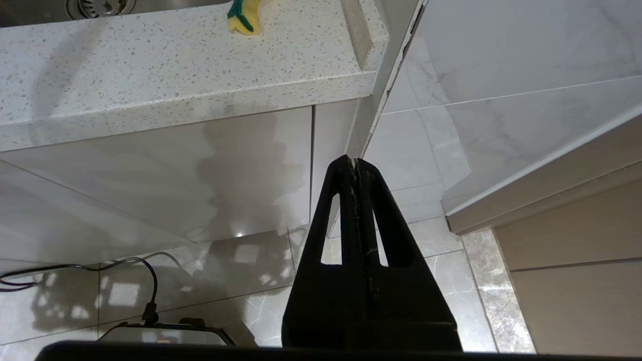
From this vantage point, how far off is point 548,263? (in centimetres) 77.0 cm, roughly.
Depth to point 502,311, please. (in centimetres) 94.2 cm, roughly.
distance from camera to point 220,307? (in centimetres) It's 91.5 cm away.
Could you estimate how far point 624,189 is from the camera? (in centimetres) Estimated at 55.5 cm.
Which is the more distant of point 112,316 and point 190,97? Point 112,316.
